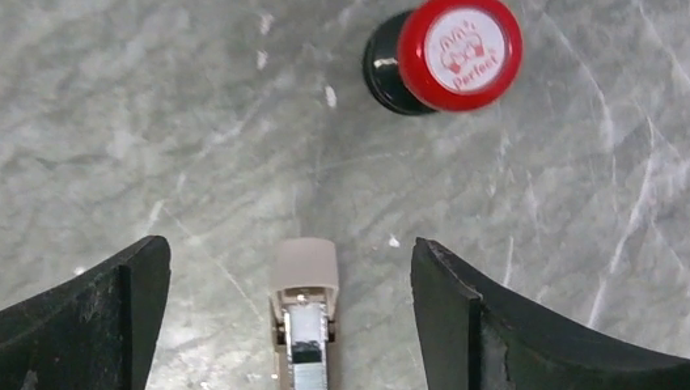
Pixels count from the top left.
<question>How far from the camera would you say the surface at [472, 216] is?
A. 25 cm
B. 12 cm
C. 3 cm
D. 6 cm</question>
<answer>A</answer>
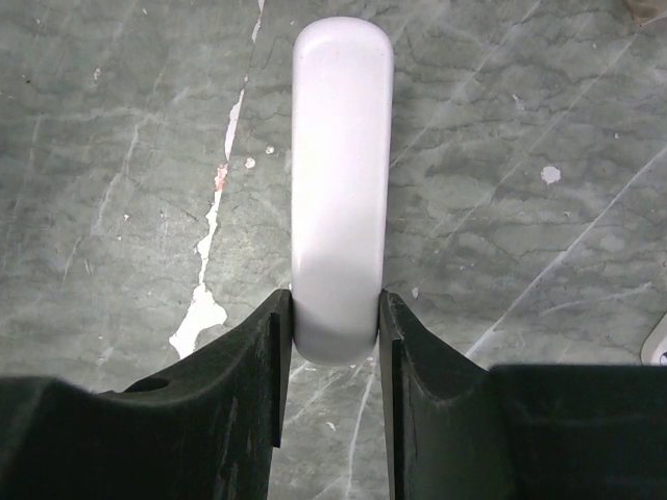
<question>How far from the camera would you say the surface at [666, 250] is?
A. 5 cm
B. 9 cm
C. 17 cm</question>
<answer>C</answer>
